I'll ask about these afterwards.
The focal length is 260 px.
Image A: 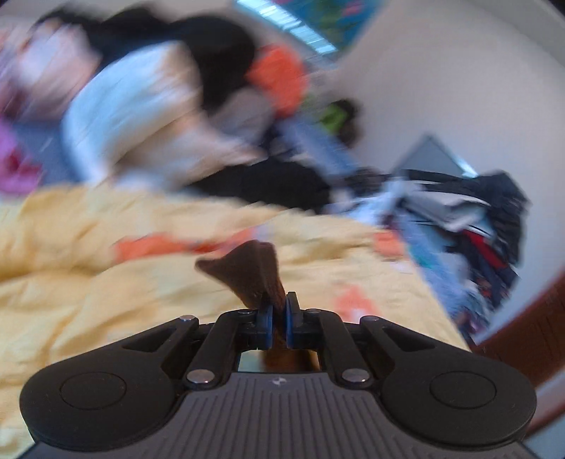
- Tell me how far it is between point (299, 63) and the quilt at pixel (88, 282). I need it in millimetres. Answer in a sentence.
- That's roughly 1350 mm.
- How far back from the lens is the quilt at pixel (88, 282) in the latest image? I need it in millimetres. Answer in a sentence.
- It's roughly 166 mm from the lens.
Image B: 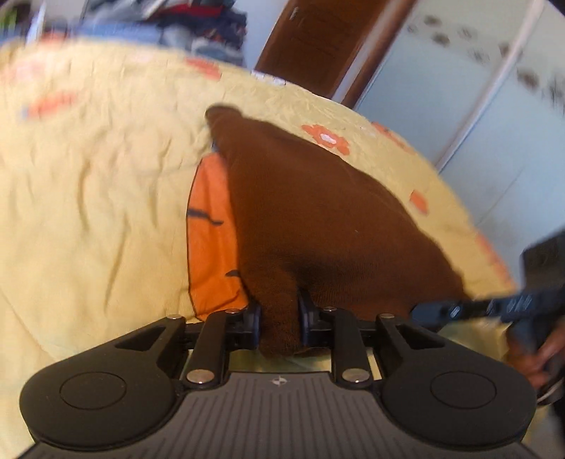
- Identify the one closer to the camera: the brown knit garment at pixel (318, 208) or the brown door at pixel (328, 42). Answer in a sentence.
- The nearer one is the brown knit garment.
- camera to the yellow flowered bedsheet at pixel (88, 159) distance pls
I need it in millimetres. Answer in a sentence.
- Its depth is about 173 mm.
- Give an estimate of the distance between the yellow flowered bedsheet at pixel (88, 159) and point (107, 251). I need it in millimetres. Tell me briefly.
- Around 101 mm.
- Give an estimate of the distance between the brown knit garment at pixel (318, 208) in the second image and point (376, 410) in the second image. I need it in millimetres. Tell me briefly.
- Just about 150 mm.
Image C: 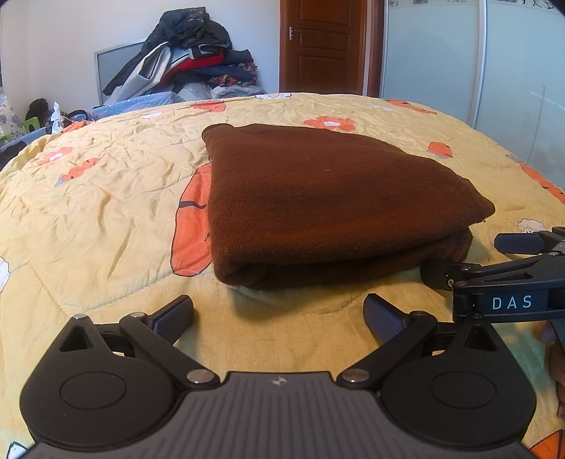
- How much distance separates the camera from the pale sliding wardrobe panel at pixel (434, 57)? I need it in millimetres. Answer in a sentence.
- The depth is 887 mm.
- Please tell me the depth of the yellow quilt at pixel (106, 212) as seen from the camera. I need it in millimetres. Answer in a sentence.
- I'd estimate 221 mm.
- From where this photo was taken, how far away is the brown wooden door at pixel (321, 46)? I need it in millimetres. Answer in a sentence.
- I'd estimate 2179 mm.
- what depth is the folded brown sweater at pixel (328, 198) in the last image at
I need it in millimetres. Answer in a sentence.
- The camera is 175 mm from the folded brown sweater at pixel (328, 198) in the last image.
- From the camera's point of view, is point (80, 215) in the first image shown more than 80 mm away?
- yes
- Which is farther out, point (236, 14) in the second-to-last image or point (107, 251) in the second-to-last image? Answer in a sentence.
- Point (236, 14) in the second-to-last image is further.
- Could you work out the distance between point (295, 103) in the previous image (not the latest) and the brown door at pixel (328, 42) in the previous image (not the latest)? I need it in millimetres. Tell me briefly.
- 2421 mm
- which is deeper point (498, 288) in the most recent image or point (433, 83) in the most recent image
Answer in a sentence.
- I'd go with point (433, 83) in the most recent image.
